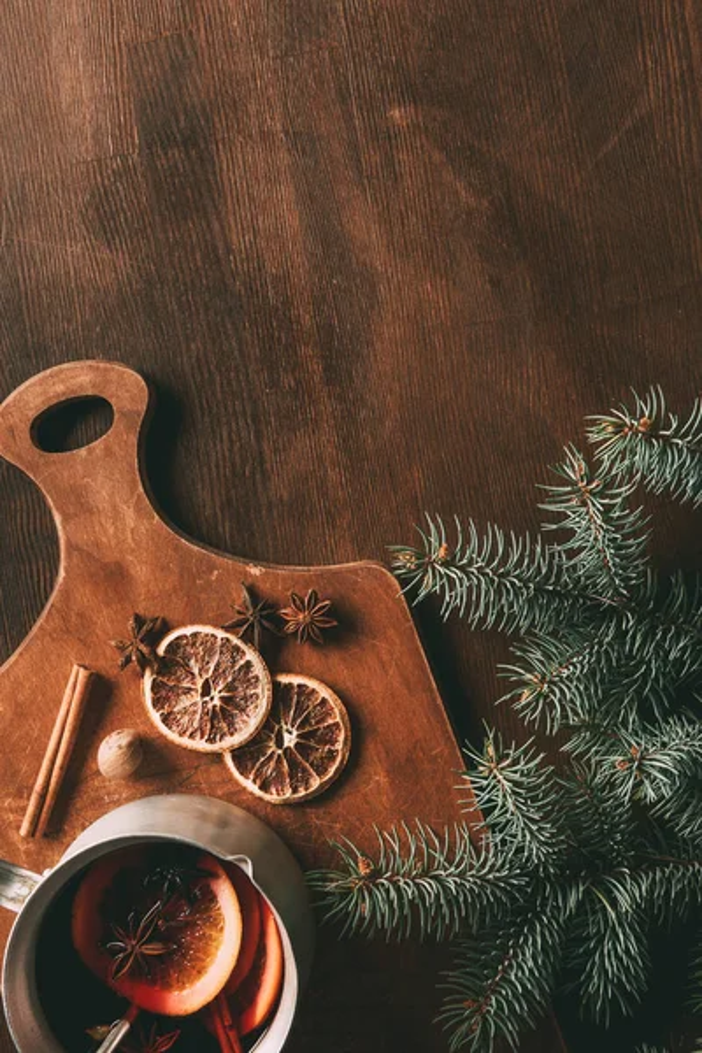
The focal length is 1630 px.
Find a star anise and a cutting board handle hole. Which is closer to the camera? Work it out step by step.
Star anise: at (136, 943), depth ≈ 66.7 cm
Cutting board handle hole: at (72, 423), depth ≈ 73.9 cm
Compare the depths: 66.7 < 73.9
Closer to the camera: star anise
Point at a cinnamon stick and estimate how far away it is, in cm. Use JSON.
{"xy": [57, 753], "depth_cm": 71.3}
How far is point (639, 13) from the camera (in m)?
0.717
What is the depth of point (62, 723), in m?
0.714
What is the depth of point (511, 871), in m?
0.626
